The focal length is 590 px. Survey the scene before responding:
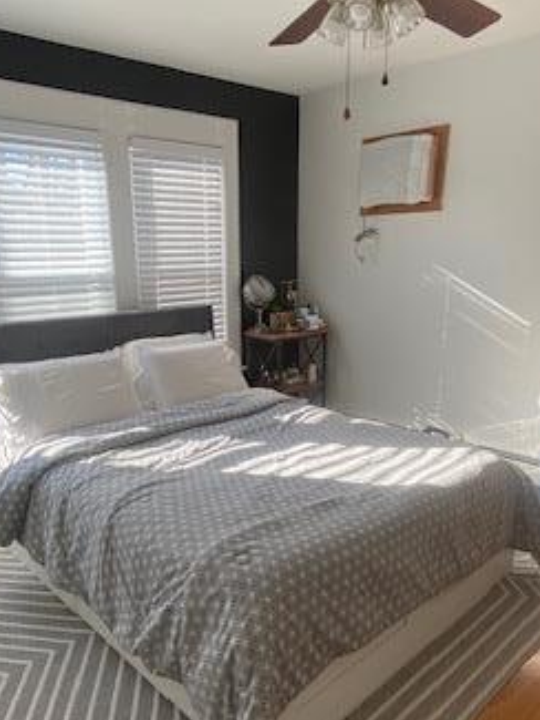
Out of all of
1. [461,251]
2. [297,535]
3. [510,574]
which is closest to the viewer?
[297,535]

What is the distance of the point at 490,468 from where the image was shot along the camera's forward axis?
2.25 meters

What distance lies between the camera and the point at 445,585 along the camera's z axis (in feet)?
6.41

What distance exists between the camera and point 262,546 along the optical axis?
164cm

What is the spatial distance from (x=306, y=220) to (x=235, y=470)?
2.71 metres

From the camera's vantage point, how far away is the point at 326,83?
406 centimetres

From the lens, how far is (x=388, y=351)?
4.06 m

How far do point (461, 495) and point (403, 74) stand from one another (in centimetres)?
276

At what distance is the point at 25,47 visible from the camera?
308cm

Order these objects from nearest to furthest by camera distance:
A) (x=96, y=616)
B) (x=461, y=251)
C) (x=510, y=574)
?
1. (x=96, y=616)
2. (x=510, y=574)
3. (x=461, y=251)

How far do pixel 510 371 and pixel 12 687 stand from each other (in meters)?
2.97

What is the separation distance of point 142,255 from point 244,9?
1415mm

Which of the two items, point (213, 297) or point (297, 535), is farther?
point (213, 297)

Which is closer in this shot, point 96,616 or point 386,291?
point 96,616

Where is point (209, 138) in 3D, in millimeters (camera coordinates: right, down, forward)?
(-389, -1365, 3857)

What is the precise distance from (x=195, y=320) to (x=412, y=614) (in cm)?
238

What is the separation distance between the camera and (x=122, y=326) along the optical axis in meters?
3.43

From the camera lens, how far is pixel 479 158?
350cm

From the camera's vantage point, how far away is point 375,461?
2300mm

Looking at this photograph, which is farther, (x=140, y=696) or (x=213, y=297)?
(x=213, y=297)

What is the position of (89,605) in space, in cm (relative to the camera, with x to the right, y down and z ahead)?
(-64, 87, 197)

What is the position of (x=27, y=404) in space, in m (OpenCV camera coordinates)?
(-1.13, 0.22, 2.70)

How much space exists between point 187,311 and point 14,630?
213cm
